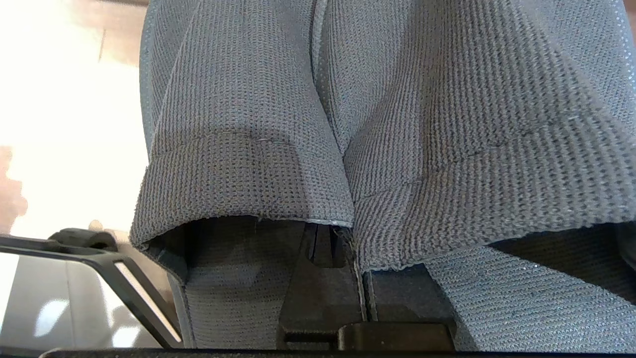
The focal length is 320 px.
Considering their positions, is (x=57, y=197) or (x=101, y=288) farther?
(x=57, y=197)

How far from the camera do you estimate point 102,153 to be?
56.2 cm

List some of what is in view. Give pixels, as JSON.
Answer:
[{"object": "slippers", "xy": [348, 124]}]

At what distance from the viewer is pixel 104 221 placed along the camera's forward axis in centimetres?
55.2

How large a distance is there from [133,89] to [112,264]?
14.41 inches

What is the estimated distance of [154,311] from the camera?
0.35 m

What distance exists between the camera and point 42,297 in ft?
1.03

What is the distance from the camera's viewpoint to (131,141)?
0.57 metres

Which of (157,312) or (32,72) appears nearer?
(157,312)

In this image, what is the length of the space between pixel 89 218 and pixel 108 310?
0.998 feet

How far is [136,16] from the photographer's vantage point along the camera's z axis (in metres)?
0.59

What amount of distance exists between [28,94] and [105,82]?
131 mm

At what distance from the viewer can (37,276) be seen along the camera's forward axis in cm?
31.3

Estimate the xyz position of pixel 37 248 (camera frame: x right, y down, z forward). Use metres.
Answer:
(-0.285, 0.071, 0.322)

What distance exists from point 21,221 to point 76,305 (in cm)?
35.1

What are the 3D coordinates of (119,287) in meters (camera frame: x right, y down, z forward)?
(-0.205, 0.111, 0.326)

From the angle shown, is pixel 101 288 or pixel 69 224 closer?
pixel 101 288

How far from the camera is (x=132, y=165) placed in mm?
565
